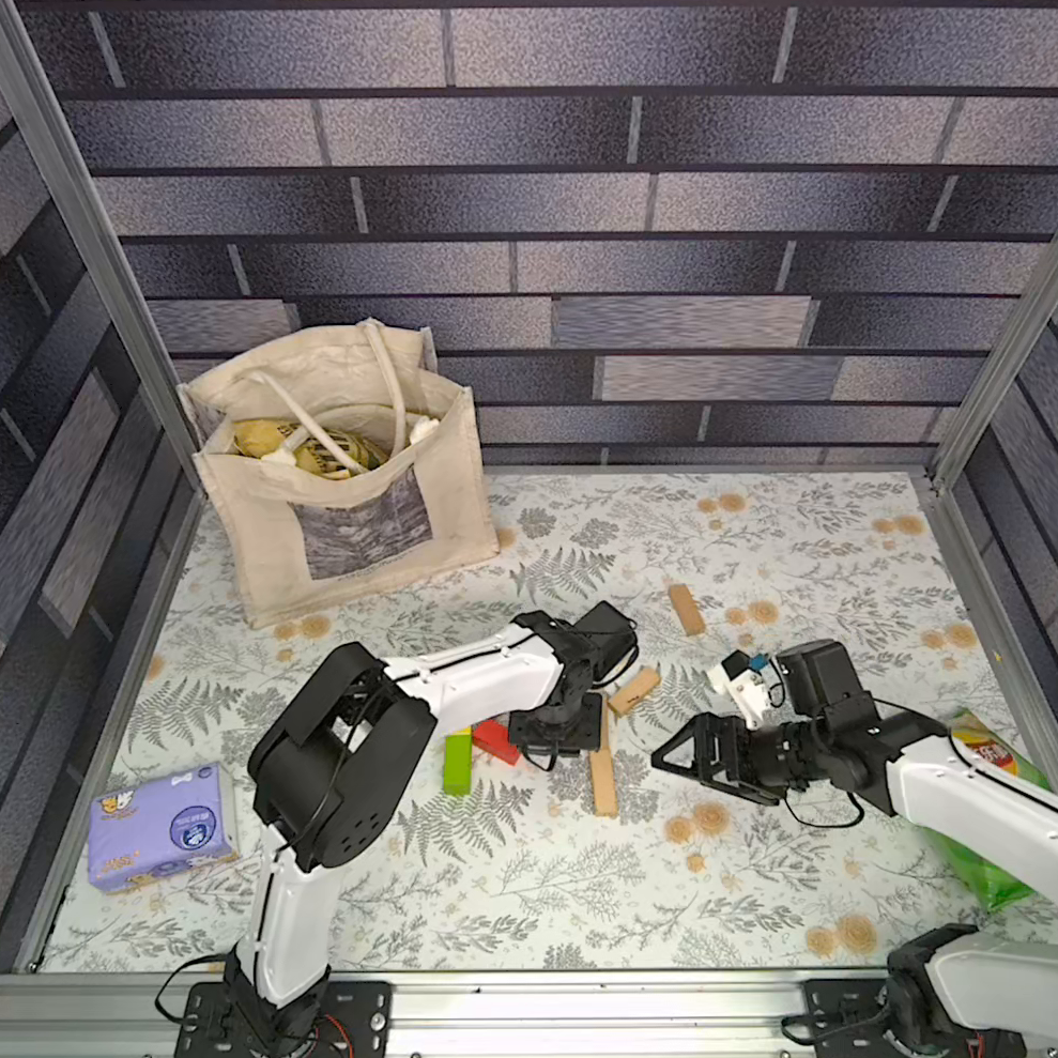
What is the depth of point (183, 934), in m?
0.810
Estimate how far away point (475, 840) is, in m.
0.873
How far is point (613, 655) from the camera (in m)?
0.793
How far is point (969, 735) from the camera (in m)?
0.889
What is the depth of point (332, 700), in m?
0.537
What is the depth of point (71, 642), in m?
0.928
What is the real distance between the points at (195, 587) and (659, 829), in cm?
71.2
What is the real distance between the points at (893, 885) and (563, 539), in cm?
60.3
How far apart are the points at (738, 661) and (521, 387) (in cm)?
54.1
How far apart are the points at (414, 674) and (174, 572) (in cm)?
77.0
